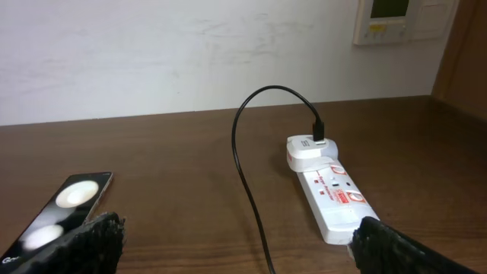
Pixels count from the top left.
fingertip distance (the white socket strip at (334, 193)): 25.0 centimeters
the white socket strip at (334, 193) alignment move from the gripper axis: right by 11.7 centimeters; down by 12.4 centimeters
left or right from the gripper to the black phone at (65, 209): left
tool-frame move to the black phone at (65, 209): left by 24.1 centimeters; down by 15.9 centimeters; forward by 18.9 centimeters
